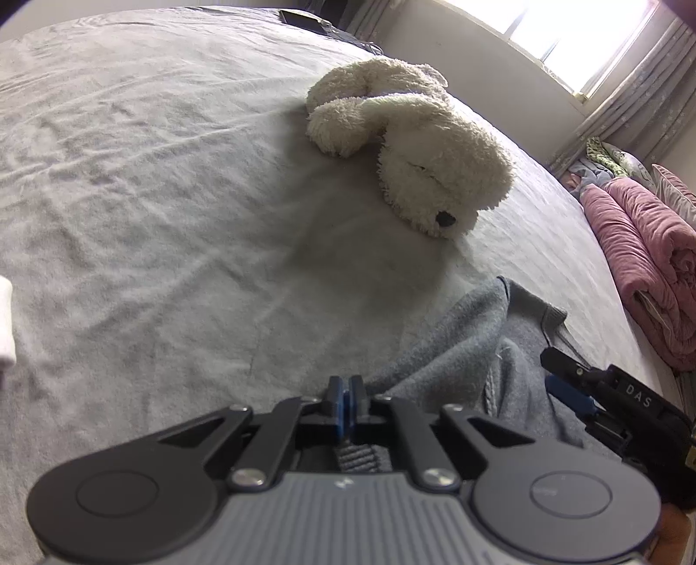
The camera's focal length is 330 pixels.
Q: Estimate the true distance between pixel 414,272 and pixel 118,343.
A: 21.0 cm
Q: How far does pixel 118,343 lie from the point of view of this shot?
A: 12.6 cm
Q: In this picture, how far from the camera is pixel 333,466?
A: 13.3 cm
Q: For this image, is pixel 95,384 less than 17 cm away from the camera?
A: yes
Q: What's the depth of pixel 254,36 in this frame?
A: 54.8 cm
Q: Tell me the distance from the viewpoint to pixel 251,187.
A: 22.5 cm
